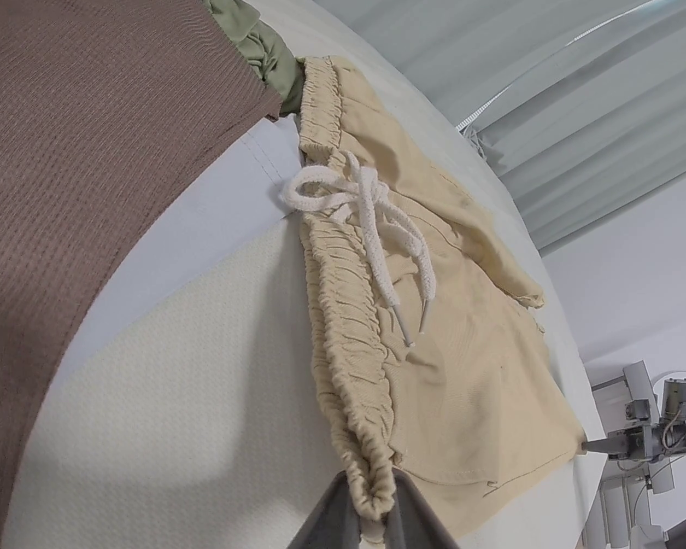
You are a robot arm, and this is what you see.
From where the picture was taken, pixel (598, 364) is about 163 cm away.
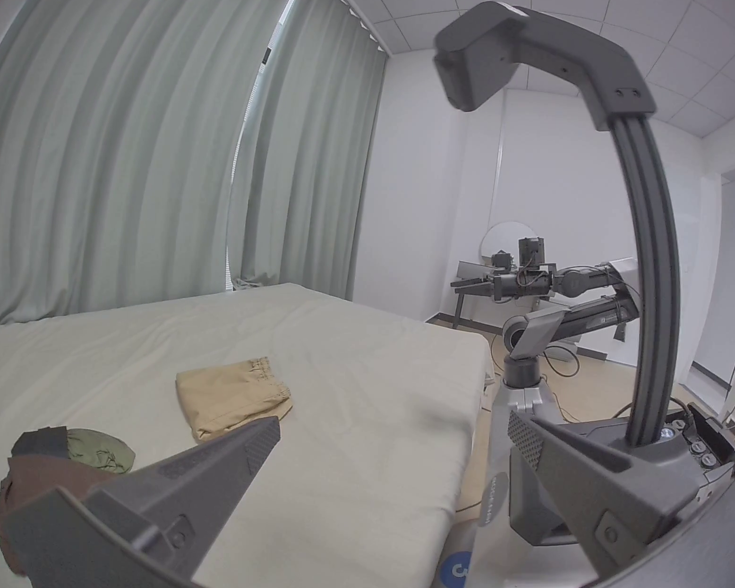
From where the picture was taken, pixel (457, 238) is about 264 cm away.
